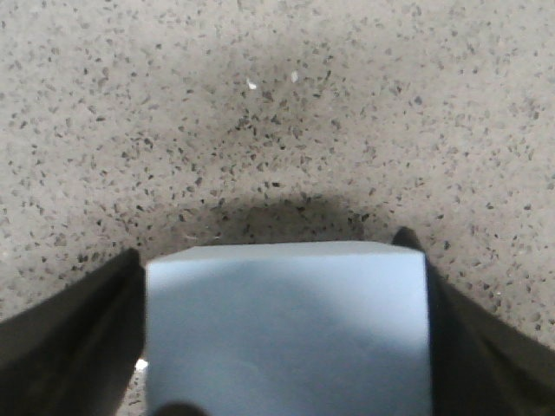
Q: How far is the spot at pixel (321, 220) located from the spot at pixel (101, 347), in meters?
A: 0.084
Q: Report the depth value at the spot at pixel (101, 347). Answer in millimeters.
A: 85
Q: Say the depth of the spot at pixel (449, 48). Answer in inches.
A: 6.2
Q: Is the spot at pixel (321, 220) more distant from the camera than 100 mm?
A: yes
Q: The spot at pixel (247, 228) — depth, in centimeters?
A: 14.7
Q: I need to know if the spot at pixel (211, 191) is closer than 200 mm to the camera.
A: yes
